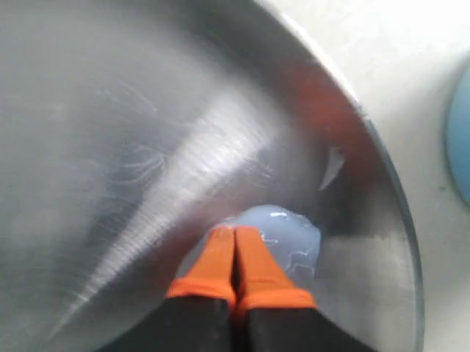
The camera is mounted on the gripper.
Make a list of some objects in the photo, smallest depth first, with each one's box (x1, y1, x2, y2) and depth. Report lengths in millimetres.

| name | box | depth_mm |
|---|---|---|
| stainless steel bowl | [0, 0, 424, 352] | 115 |
| light blue round object | [226, 205, 321, 279] | 130 |
| light blue round object | [446, 67, 470, 204] | 137 |

